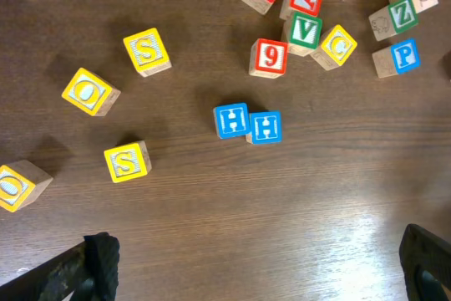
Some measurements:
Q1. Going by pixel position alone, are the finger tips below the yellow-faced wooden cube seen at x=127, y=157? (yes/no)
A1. Yes.

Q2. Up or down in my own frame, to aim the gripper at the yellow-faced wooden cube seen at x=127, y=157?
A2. The gripper should go down.

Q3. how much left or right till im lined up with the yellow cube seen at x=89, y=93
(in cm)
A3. That's 13.8 centimetres left.

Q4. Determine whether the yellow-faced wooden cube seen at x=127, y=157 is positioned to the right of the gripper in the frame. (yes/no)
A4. no

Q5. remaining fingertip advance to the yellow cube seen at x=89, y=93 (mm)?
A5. Around 159 millimetres to go.

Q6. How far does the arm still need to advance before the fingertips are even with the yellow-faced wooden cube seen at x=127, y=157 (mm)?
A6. Estimated 145 millimetres.

